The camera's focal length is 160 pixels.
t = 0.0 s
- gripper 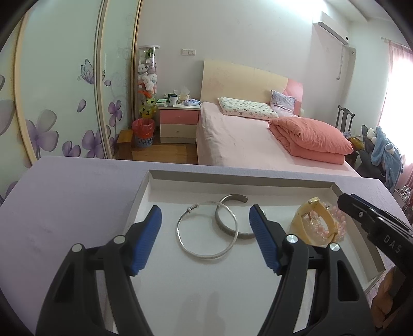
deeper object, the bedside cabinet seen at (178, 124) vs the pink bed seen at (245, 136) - the bedside cabinet
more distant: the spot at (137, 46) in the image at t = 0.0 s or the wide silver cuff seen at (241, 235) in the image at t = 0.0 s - the spot at (137, 46) in the image at t = 0.0 s
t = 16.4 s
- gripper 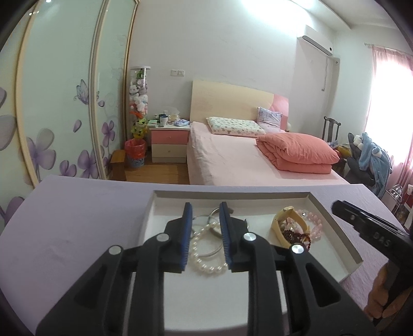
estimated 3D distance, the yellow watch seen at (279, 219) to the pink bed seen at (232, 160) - 39in
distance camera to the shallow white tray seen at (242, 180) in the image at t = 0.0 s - 9in
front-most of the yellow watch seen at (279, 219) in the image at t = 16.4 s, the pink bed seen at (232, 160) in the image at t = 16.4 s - the yellow watch
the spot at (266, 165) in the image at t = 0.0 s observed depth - 36in
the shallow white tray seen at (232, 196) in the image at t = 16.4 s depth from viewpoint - 11in
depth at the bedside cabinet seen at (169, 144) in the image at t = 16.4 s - 72in
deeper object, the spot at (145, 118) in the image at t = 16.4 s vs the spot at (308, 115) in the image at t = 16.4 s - the spot at (308, 115) in the image at t = 16.4 s
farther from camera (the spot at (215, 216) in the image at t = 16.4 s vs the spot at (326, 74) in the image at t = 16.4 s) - the spot at (326, 74) in the image at t = 16.4 s
